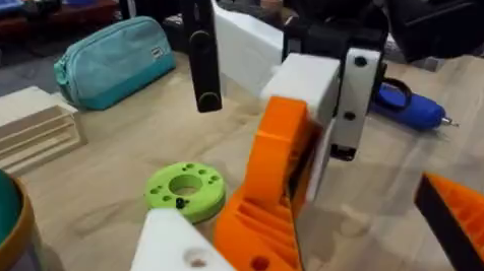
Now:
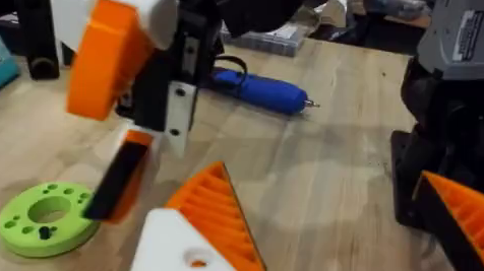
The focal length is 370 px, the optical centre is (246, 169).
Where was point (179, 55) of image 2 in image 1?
hidden
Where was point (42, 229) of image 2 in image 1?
[178, 200]
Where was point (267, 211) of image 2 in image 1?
[383, 224]
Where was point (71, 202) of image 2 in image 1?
[203, 182]
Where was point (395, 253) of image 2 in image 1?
out of view
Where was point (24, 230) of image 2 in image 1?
[164, 198]
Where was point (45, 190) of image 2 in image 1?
[183, 168]
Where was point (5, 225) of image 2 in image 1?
[150, 191]
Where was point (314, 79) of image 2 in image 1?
[456, 96]
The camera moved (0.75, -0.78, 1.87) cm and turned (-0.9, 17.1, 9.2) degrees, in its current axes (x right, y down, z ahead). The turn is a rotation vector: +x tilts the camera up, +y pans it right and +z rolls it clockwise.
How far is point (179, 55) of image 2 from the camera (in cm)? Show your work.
Same point in image 1: hidden, so can't triangulate
Depth by eye ≈ 27.4 cm
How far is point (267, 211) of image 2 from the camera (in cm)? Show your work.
Same point in image 1: (383, 224)
Lens distortion: small
Without the rotation = (383, 224) rotated by (0.9, -17.1, -9.2) degrees = (273, 202)
Parallax in y = 202 − 211 = -9 px, too small to triangulate
Depth by eye ≈ 41.0 cm
